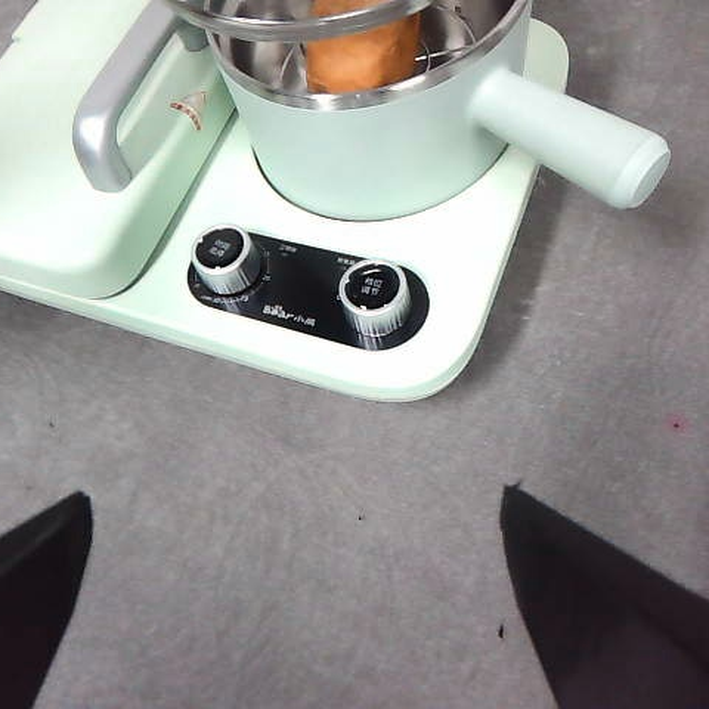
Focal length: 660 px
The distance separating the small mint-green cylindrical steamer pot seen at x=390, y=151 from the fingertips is 23.1 centimetres.
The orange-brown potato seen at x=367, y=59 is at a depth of 31.1 centimetres.
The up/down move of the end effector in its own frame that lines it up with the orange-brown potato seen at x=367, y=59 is 8.7 centimetres up.
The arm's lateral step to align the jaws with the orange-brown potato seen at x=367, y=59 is 3.3 centimetres to the right.
